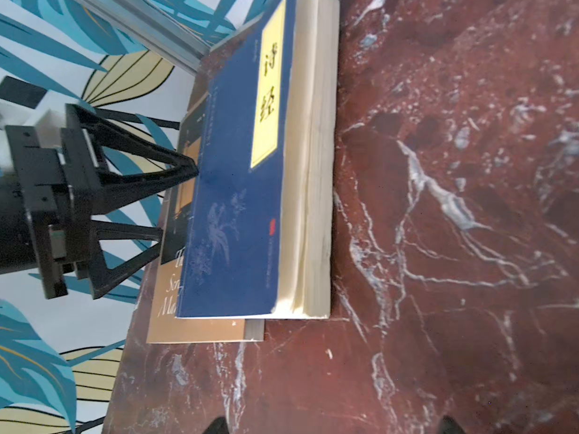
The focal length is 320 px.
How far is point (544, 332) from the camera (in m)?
0.10
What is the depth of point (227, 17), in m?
0.35
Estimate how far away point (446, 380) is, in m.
0.12
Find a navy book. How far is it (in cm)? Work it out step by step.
Location: (229, 277)
Edge pixels: (225, 316), (269, 6)
Apparent size = sqrt((269 - 225)^2 + (316 - 6)^2) = 313 px
Physical size ≈ 18.4 cm
Distance = focal length * physical size / apparent size = 320 * 18.4 / 313 = 18.8 cm
